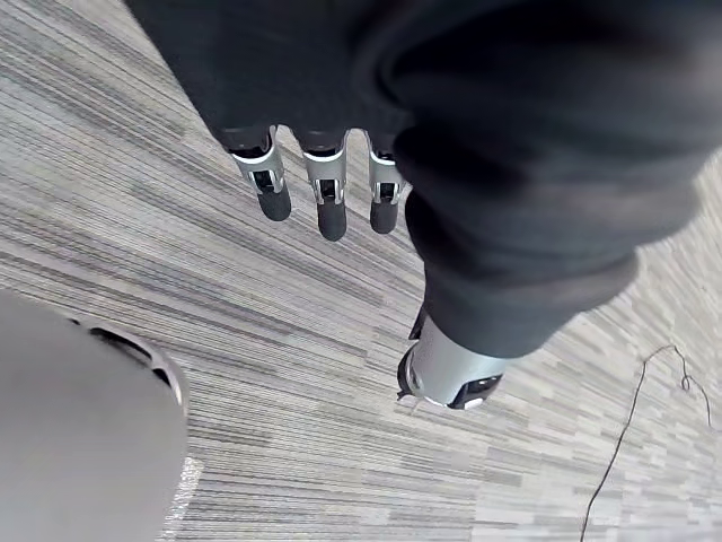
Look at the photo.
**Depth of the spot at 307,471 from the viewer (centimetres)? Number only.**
57.2

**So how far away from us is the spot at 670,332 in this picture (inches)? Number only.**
65.8

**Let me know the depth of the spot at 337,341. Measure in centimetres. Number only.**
61.4

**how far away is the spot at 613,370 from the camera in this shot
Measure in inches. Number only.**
50.2

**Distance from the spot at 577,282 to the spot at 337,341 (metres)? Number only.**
0.554

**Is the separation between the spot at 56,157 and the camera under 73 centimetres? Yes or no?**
yes

